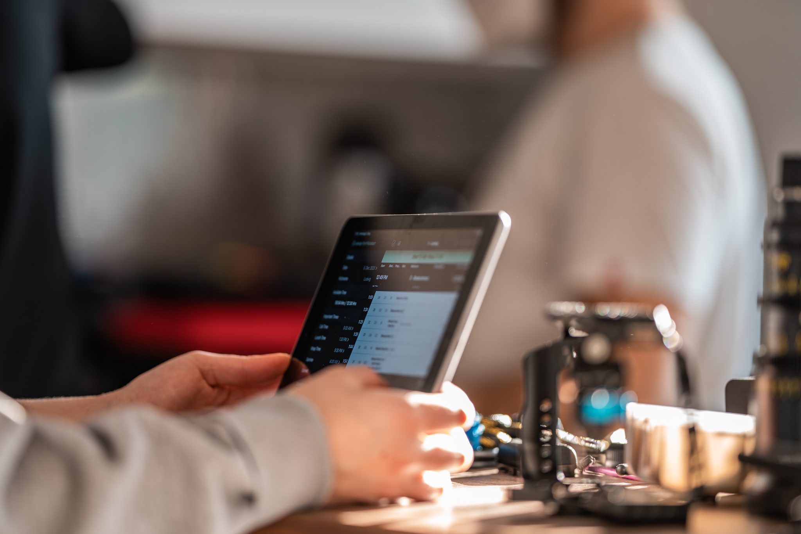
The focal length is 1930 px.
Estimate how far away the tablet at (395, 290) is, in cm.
151.9
